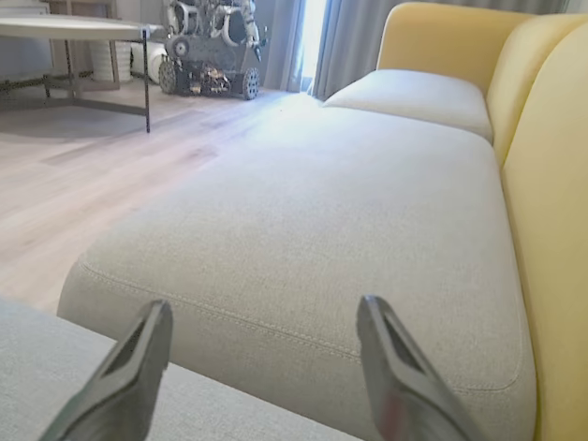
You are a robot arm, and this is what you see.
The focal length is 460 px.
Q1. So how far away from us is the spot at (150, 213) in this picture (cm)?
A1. Roughly 64 cm.

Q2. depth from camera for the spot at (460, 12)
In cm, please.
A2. Roughly 249 cm.

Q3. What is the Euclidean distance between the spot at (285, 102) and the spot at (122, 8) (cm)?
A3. Roughly 141 cm.

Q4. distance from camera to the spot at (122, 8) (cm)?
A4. Roughly 348 cm.

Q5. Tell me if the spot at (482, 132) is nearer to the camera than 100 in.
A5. Yes.

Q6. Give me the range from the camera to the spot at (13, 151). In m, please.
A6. Roughly 1.84 m.

